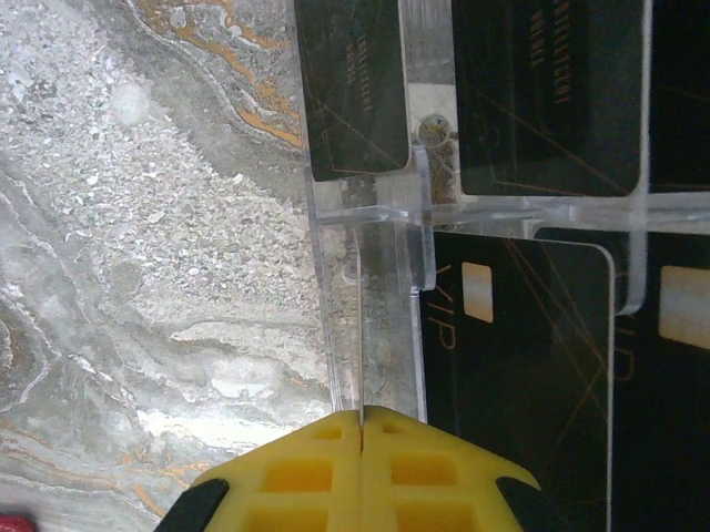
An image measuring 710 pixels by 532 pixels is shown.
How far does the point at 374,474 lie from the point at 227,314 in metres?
0.089

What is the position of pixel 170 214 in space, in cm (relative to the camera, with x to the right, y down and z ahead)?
(-5.8, -1.6, 13.5)

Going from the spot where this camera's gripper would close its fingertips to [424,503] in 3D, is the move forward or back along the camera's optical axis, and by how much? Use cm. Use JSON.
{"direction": "back", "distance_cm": 3.5}

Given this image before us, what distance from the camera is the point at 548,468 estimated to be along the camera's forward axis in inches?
2.94

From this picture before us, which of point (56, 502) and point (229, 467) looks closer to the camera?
point (229, 467)

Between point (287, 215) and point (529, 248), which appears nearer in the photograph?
point (529, 248)

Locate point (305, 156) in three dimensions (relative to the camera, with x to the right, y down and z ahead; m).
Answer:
(-0.015, -0.032, 0.128)

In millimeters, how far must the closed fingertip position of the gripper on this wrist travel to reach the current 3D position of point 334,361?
47

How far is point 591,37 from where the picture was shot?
5.8 centimetres

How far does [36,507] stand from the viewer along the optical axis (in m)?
0.160

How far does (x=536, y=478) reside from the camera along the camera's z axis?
0.254 feet

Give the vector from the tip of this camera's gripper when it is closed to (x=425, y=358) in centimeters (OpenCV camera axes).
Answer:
(1.5, -1.4, 0.8)

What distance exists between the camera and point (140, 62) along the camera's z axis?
0.127 metres

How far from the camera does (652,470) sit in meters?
0.062

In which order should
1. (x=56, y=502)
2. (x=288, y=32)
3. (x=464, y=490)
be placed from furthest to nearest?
(x=56, y=502) > (x=288, y=32) > (x=464, y=490)

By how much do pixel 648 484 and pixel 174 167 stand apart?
135mm

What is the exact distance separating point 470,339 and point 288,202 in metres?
0.071

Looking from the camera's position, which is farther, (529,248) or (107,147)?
(107,147)

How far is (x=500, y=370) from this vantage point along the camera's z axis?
8.1 cm

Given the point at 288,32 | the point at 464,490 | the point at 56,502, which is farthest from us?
the point at 56,502

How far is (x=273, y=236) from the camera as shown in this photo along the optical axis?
0.438 ft

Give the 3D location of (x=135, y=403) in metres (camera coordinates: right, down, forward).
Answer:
(-0.076, 0.048, 0.149)

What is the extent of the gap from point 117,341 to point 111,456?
4.4 cm

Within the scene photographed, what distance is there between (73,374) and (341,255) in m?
0.103

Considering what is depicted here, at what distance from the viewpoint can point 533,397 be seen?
7.5 cm

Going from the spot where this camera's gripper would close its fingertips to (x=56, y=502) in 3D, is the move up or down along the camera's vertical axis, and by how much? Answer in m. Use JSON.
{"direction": "down", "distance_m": 0.052}

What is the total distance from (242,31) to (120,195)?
62mm
